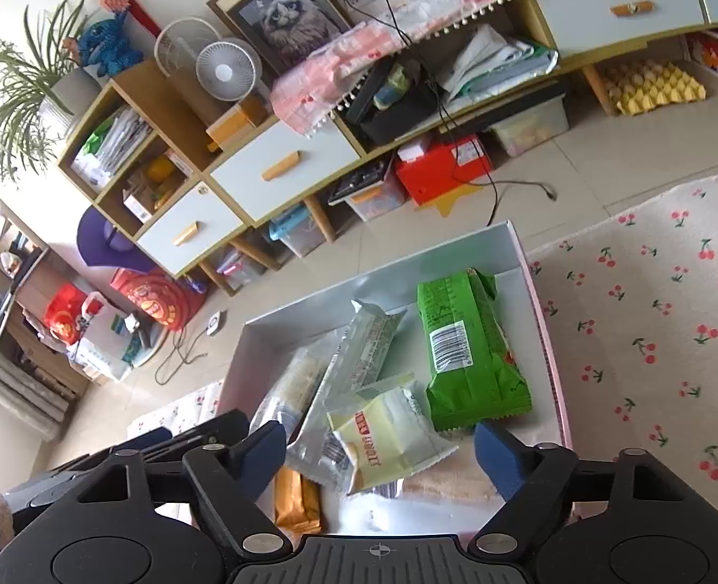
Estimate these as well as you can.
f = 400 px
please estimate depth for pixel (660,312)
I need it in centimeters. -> 19.0 cm
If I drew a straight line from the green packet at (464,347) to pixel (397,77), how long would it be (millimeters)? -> 758 mm
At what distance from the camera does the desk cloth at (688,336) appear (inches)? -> 6.6 in
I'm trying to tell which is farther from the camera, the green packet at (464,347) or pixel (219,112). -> pixel (219,112)
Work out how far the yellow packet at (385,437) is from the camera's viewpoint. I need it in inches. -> 8.1 in
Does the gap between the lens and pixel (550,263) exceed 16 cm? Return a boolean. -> true
